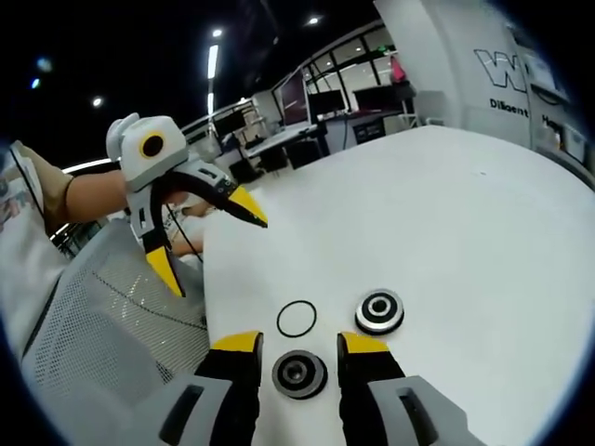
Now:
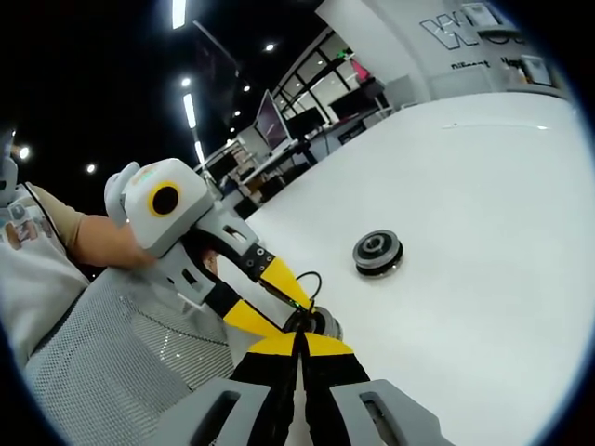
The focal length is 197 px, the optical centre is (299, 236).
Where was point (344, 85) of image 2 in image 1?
[375, 78]
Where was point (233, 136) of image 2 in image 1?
[249, 95]
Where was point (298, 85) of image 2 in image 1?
[329, 63]
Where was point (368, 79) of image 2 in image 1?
[402, 81]
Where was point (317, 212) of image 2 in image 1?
[319, 218]
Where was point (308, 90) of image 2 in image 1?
[337, 71]
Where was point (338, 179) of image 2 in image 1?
[348, 185]
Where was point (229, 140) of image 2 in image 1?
[243, 98]
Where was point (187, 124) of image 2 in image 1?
[206, 73]
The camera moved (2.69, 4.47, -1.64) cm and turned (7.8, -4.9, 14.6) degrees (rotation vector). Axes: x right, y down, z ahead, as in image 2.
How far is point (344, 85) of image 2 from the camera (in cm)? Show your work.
Same point in image 1: (375, 78)
Lens distortion: too large to triangulate
Estimated depth ≈ 234.8 cm
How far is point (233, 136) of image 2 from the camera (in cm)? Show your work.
Same point in image 1: (249, 95)
Lens distortion: too large to triangulate
Estimated depth ≈ 368.2 cm
